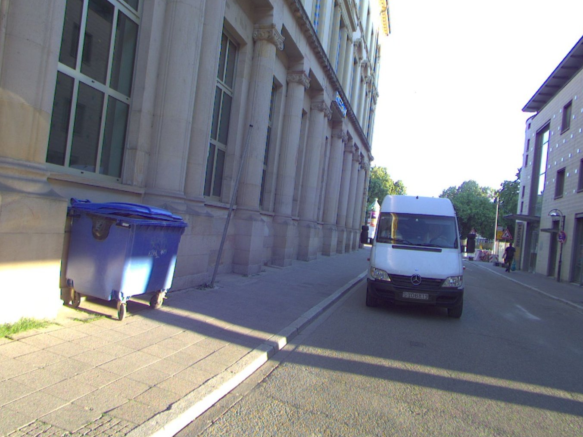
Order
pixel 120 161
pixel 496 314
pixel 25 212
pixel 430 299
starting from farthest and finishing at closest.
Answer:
pixel 496 314 → pixel 430 299 → pixel 120 161 → pixel 25 212

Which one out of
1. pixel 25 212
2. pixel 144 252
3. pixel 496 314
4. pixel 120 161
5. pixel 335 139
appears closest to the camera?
pixel 25 212

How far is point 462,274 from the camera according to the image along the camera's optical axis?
8.11 metres

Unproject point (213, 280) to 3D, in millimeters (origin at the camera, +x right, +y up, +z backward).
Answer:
(-1646, -1251, -8856)

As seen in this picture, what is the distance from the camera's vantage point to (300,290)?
31.3 ft

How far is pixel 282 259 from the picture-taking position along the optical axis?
43.2 ft

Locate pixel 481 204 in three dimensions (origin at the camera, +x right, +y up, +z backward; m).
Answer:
(32.22, 2.22, -72.57)

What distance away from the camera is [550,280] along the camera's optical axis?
23058mm

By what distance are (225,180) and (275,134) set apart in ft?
11.6

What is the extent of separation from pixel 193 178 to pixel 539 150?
29669 mm

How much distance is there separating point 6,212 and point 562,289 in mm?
20217

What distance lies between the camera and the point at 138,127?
6769mm

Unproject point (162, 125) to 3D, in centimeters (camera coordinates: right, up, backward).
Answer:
(-212, 147, -692)

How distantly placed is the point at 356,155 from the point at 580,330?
61.5ft

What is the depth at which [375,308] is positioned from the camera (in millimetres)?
8902

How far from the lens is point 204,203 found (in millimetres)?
7940

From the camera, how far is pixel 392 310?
350 inches

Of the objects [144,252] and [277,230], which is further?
[277,230]

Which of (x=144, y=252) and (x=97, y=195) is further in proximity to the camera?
(x=97, y=195)

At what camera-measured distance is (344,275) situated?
14.1m

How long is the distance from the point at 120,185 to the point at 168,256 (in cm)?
139

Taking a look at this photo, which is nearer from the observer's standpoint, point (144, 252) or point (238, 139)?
point (144, 252)

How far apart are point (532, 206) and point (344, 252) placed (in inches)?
600
